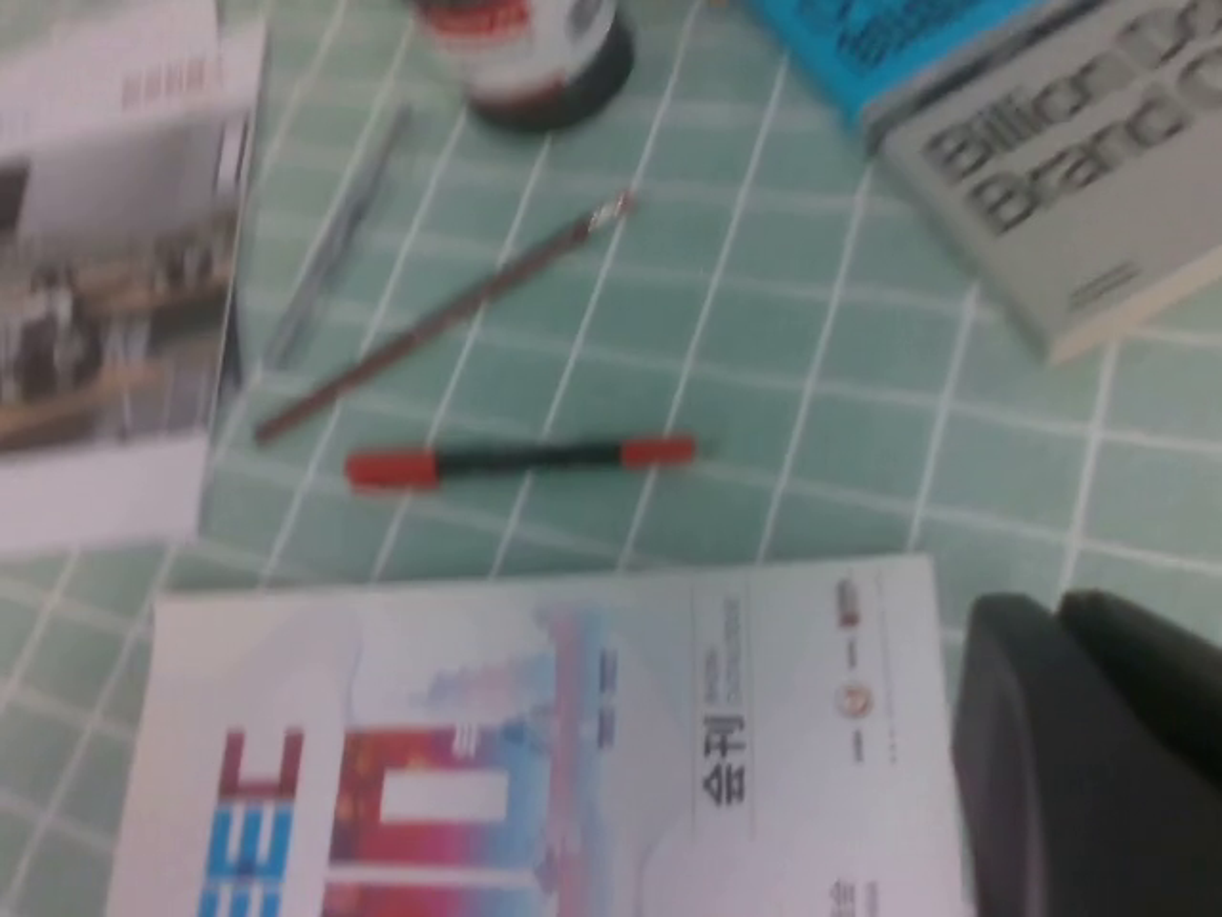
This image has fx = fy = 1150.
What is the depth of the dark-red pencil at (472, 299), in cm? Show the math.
True size ≈ 19.6 cm
Edge pixels: (256, 438), (633, 197)
Apparent size = √((633 − 256)² + (438 − 197)²) = 447 px
Depth = focal length × true size / apparent size = 1150 × 19.6 / 447 = 50.4 cm
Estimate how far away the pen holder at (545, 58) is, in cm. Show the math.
True size ≈ 8.5 cm
Edge pixels: (449, 66), (632, 66)
Apparent size = 632 − 449 = 183 px
Depth = focal length × true size / apparent size = 1150 × 8.5 / 183 = 53.4 cm
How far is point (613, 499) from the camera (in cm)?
44.0
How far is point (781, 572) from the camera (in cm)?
39.4
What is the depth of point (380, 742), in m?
0.416
